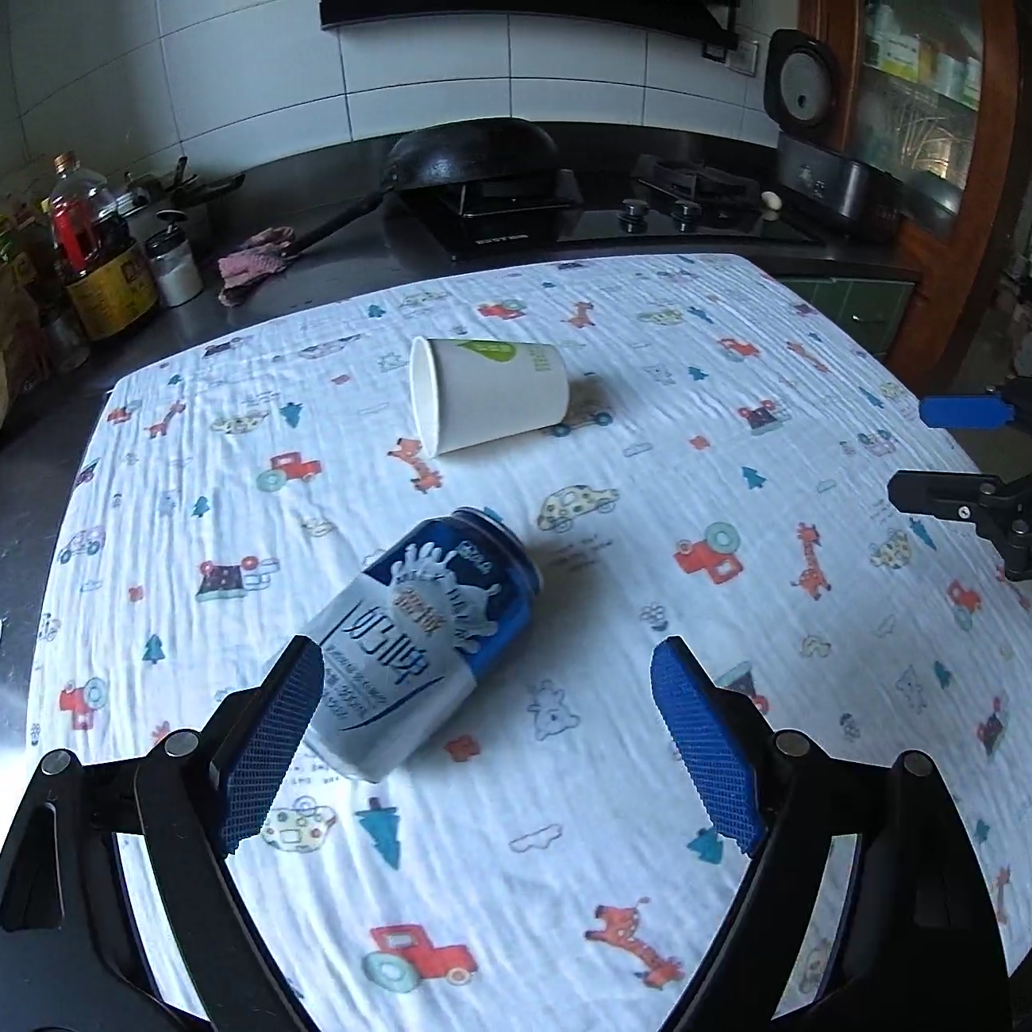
[request] Grasp planning: width of the white paper cup? Use a full sentence.
[reply] In reality, the white paper cup is 5.9 centimeters wide.
[request] whats closer to the camera the printed tablecloth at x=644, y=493 or the black wok
Use a full sentence.
[reply] Looking at the printed tablecloth and the black wok, the camera sits closer to the printed tablecloth.
[request] Check the length of the white paper cup. Use a full sentence.
[reply] Physically, the white paper cup is about 9.9 centimeters in length.
[request] what is distance between the printed tablecloth and the white paper cup at x=489, y=394
Use a full sentence.
[reply] The segment joining the printed tablecloth and the white paper cup has a length of 10.6 centimeters.
[request] Camera distance of the white paper cup? Use a full sentence.
[reply] In this image, the depth of the white paper cup is roughly 26.2 centimeters.
